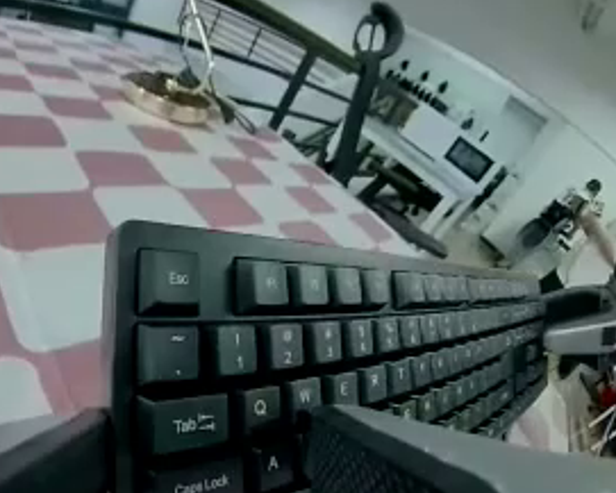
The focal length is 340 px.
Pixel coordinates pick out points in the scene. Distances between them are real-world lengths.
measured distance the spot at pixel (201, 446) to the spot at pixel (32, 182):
25.6 cm
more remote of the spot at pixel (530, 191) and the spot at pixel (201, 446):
The spot at pixel (530, 191)
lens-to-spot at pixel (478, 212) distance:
580.6 cm
